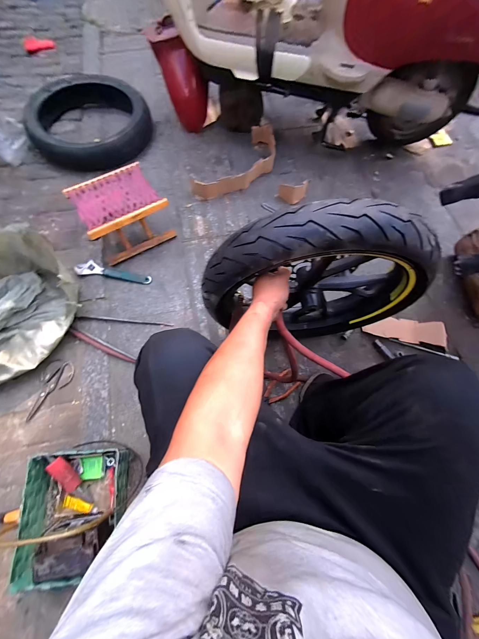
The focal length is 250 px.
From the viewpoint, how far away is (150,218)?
1.104 metres

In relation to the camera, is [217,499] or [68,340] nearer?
[217,499]

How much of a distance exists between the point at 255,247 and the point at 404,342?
790 millimetres

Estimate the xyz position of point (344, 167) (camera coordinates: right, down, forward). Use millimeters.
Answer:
(509, -738, 1228)

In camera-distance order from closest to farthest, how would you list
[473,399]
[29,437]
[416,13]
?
1. [473,399]
2. [29,437]
3. [416,13]

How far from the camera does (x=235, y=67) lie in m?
1.019

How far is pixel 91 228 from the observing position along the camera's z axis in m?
0.825

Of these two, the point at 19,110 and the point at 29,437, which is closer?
the point at 29,437

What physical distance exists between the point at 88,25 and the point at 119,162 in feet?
4.640

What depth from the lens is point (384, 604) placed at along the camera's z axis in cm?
24.2

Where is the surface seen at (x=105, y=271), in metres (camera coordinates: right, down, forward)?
(-0.532, -0.189, 0.984)

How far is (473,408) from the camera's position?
1.179 feet

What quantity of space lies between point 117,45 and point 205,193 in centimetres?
146.6

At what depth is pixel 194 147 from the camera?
128.6 centimetres

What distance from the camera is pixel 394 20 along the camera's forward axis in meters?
0.893

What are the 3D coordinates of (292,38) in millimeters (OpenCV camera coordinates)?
(195, -1051, 937)

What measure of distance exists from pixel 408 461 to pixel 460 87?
1.626 m

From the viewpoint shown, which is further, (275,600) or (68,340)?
(68,340)

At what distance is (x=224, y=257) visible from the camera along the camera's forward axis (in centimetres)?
49.7

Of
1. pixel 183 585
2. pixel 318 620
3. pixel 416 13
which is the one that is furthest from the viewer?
pixel 416 13

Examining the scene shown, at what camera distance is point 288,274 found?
20.42 inches

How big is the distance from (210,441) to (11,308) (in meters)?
0.910

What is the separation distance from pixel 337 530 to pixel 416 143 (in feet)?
5.774
